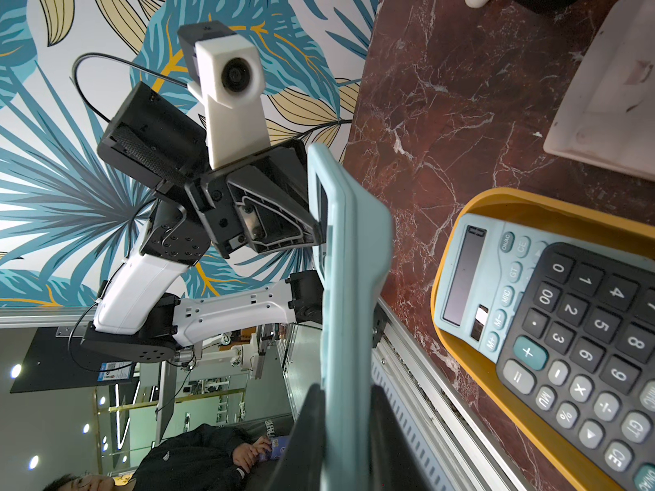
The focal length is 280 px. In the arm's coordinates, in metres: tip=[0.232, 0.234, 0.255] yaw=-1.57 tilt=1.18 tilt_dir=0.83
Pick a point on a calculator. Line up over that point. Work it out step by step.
Calculator: at (624, 356)
Where the gripper would land: (591, 356)
Offset right in the image ≈ 0.016 m
Offset up in the image ≈ 0.001 m
Image right, in the arm's axes = (cos(yaw), sin(yaw)) = (cos(-1.57), sin(-1.57)) = (0.001, -1.000)
Image up, in the arm's axes = (-sin(yaw), cos(yaw)) = (1.000, 0.001)
Move = offset right × image right + offset up × image up = 0.016 × (0.001, -1.000) + 0.001 × (1.000, 0.001) = (0.001, -0.016) m
New position = tip + move = (0.232, 0.234) + (0.001, -0.016) = (0.233, 0.218) m
Length of the move = √(0.001² + (-0.016)²) = 0.016 m
Lined up already (within 0.02 m)? 0.016 < 0.02, so yes
